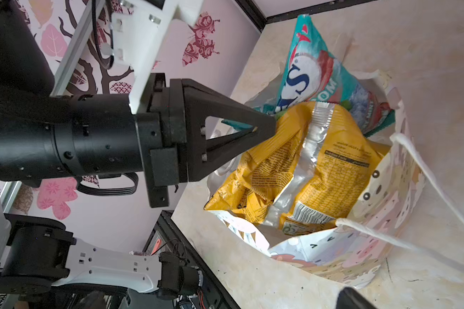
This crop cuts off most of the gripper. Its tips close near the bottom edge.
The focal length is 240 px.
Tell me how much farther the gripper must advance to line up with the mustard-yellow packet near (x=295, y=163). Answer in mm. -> 129
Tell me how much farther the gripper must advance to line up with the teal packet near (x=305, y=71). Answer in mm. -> 139
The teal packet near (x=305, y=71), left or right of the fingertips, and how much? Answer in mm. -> right by 71
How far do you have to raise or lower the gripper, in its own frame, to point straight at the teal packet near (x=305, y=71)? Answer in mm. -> up by 65
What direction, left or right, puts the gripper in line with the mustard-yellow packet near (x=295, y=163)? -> right
